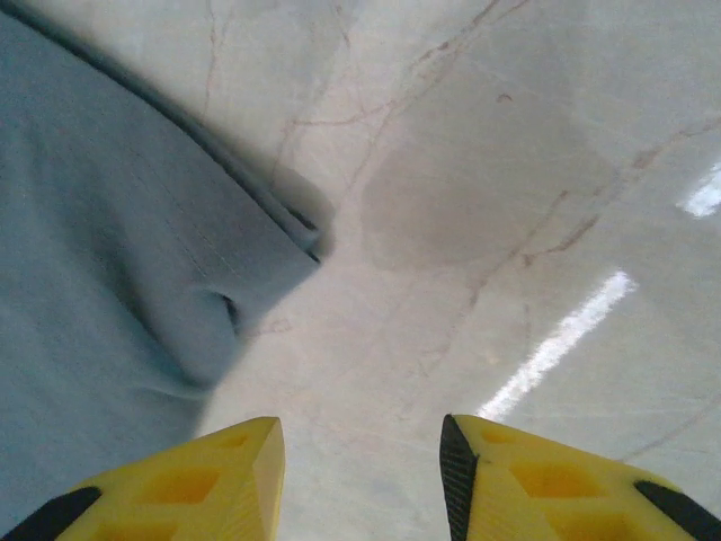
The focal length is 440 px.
the grey cloth located at (147, 248) along-axis offset from fingertips: 6 centimeters.
end effector centering move for the grey cloth located at (147, 248): 7 centimeters to the left, 2 centimeters up.
